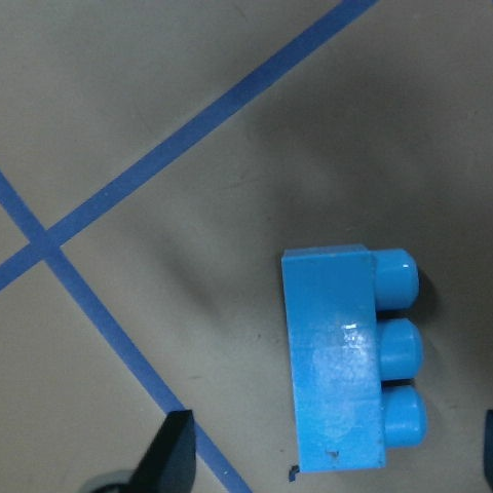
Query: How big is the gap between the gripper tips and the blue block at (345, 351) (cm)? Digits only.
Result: 4.2
